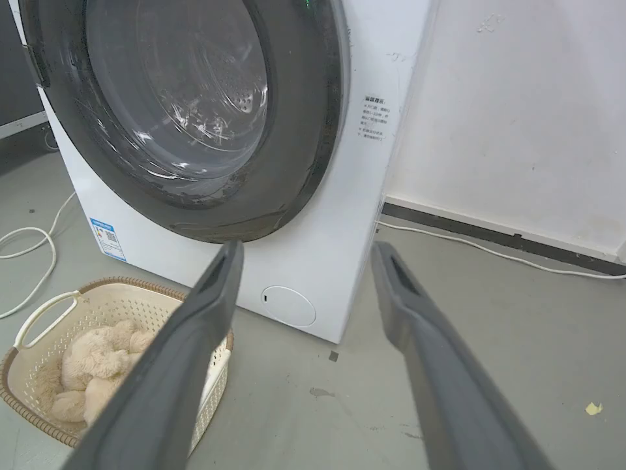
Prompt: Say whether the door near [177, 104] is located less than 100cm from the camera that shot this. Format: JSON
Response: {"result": true}

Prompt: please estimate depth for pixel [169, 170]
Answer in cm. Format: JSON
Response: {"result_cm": 51}

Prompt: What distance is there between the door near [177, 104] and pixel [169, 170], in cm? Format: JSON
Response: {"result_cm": 10}

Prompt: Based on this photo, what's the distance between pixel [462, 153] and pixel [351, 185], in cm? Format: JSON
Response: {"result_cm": 58}

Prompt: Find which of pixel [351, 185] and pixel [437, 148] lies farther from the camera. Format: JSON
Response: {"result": "pixel [437, 148]"}

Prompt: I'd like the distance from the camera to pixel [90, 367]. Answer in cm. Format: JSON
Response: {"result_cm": 45}

